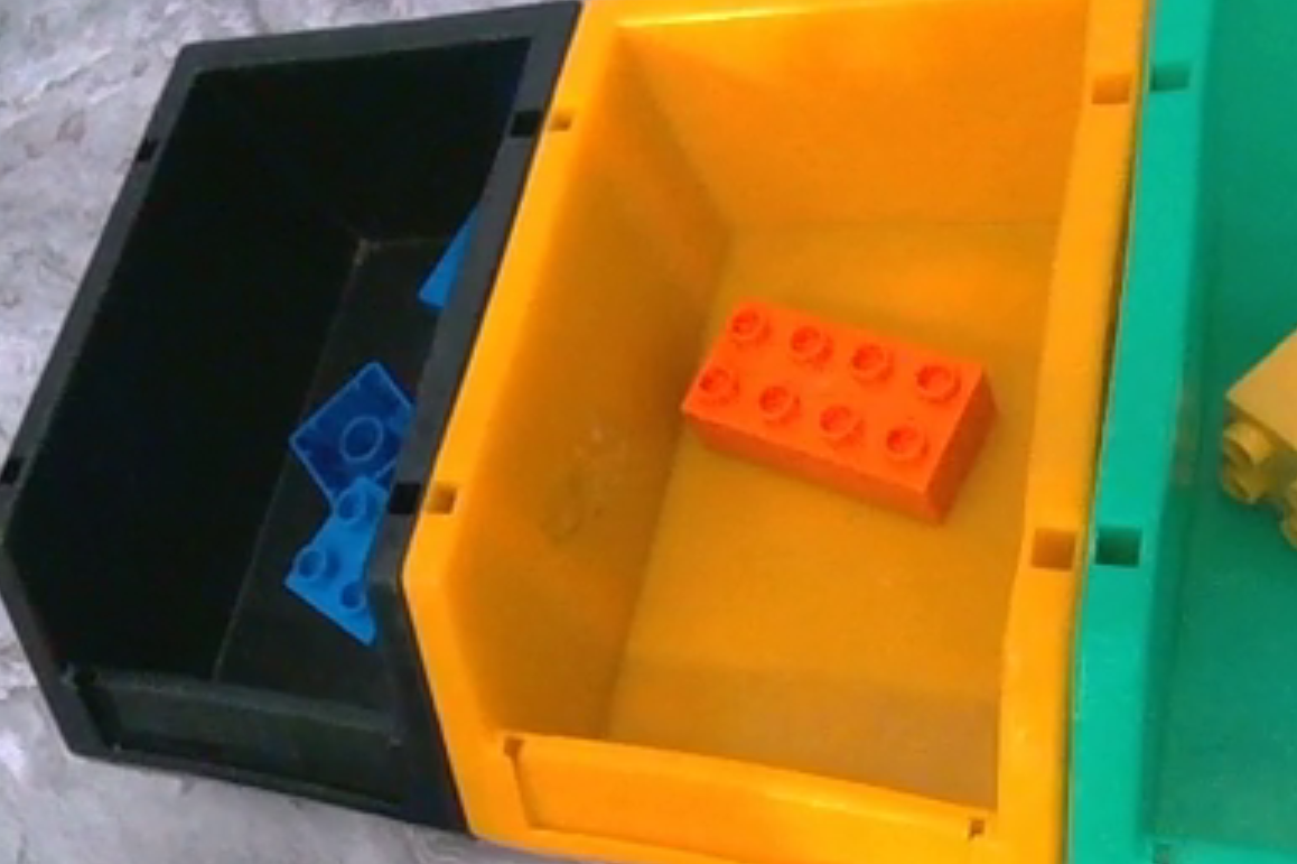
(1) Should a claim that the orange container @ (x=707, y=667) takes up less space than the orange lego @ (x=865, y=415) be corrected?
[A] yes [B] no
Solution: A
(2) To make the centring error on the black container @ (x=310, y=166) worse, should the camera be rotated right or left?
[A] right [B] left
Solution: A
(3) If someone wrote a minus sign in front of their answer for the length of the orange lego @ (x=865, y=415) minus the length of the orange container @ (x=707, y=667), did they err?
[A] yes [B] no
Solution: B
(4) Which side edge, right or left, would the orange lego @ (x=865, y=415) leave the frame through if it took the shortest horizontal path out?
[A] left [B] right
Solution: B
